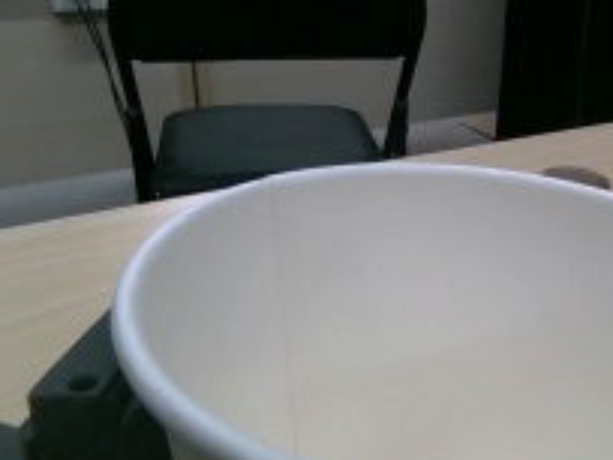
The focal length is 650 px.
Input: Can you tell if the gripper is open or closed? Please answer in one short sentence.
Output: I can't tell for sure, because only a dark part is visible at the lower left and the rest is out of view or hidden.
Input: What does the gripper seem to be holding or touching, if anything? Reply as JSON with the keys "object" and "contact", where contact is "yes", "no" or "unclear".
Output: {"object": "white paper cup", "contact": "unclear"}
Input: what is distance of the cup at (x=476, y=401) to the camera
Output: 10.9cm
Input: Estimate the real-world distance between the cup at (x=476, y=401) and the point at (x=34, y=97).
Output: 140.4cm
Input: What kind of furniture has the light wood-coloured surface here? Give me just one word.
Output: Table
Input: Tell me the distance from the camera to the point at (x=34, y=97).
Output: 136.2cm
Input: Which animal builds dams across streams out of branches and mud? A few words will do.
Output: The beaver
